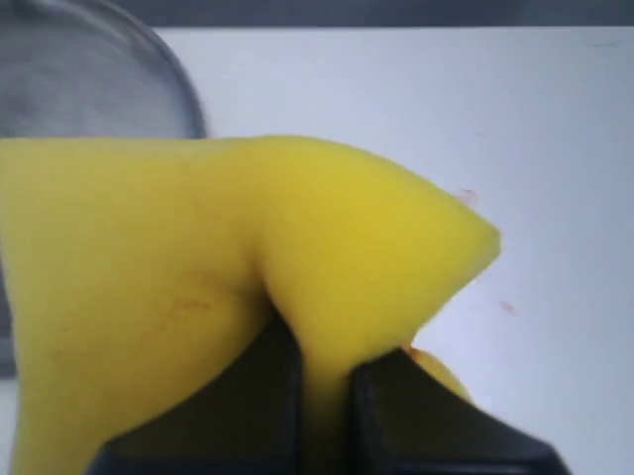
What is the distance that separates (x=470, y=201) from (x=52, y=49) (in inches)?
12.50

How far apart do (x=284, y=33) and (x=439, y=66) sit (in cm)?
11.7

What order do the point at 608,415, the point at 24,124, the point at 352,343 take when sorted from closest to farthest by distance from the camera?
the point at 352,343
the point at 608,415
the point at 24,124

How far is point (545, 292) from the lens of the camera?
30.7 centimetres

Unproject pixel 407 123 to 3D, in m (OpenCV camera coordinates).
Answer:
(0.065, -0.067, 0.345)

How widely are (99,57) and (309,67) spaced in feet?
0.501

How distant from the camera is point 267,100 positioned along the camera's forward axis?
352 millimetres

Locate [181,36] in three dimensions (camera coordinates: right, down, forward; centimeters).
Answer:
(-10.1, -13.7, 36.9)

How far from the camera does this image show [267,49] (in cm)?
36.4

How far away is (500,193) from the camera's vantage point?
1.075ft

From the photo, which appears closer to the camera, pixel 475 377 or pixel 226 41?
pixel 475 377

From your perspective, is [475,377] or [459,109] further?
[459,109]

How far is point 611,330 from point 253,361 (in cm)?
28.4

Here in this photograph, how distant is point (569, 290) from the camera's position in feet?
1.006

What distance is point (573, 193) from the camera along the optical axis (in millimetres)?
327

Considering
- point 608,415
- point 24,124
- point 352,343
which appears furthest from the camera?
point 24,124

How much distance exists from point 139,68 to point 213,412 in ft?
1.089

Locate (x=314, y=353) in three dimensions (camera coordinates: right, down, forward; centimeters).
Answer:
(0.0, 2.8, 10.0)

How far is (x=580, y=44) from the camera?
1.187 ft

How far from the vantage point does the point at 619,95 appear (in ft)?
1.144

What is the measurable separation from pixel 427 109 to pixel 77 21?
26.1cm

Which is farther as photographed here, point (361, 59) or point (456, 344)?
point (361, 59)

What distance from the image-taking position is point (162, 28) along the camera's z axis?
374 mm
